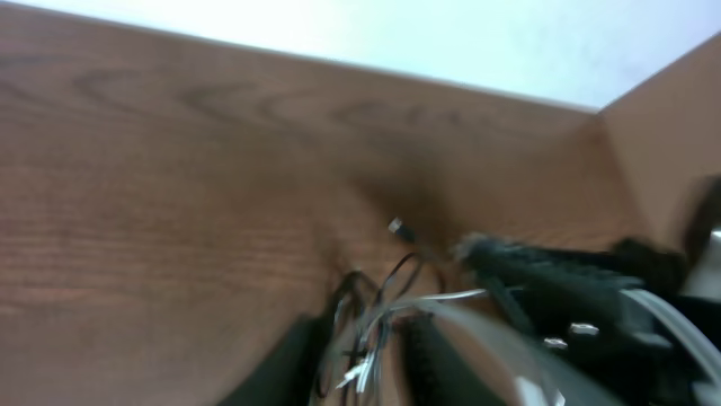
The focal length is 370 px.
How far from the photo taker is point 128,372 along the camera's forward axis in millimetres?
332

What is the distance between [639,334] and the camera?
158mm

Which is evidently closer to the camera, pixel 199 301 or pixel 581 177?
pixel 199 301

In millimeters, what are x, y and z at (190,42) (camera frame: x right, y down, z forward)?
(-233, -218, 491)

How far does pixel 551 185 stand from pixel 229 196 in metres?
0.573

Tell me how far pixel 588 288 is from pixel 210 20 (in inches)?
20.51

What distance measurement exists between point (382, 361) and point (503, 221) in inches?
12.22

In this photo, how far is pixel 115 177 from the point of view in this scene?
0.390 metres

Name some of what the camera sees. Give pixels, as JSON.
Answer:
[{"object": "blurred cables", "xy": [372, 327]}]

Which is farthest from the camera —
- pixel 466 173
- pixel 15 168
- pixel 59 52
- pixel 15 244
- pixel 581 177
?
pixel 581 177

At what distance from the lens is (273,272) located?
1.377 ft

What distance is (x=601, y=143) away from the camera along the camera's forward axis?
818 mm

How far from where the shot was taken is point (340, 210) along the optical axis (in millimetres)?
485

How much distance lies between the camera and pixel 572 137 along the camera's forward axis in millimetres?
781

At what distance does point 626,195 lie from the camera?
78.2 centimetres

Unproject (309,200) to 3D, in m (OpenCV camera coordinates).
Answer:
(-0.069, -0.005, 0.473)

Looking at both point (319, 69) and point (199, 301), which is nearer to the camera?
point (199, 301)

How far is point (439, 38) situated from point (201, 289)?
495 mm
